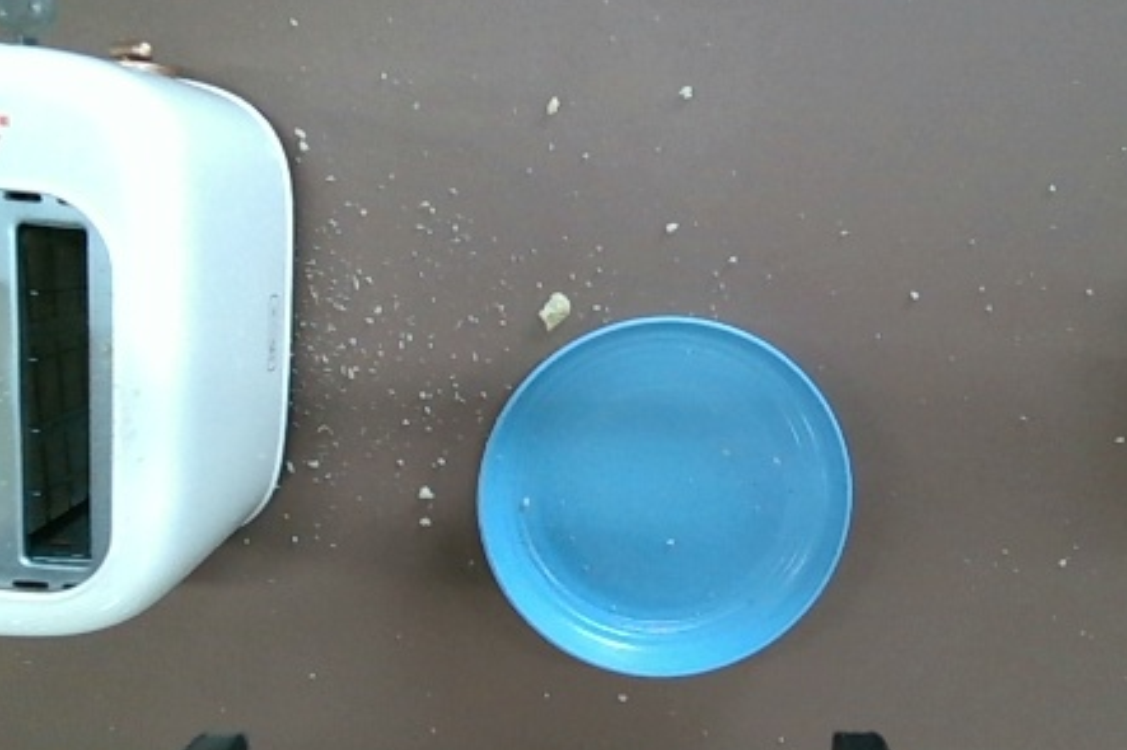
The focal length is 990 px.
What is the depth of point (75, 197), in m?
0.35
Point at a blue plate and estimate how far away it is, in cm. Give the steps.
Pixel: (667, 474)
Endpoints: (479, 497), (850, 497)
Size in pixels = 850 - 479 = 371 px
True size ≈ 19.8 cm
Depth = focal length * true size / size in pixels = 990 * 19.8 / 371 = 52.8 cm
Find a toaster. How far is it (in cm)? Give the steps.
Pixel: (115, 191)
Endpoints: (52, 49), (52, 634)
Size in pixels = 634 - 49 = 585 px
True size ≈ 21.6 cm
Depth = focal length * true size / size in pixels = 990 * 21.6 / 585 = 36.6 cm
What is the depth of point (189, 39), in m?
0.49
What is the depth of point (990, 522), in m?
0.56
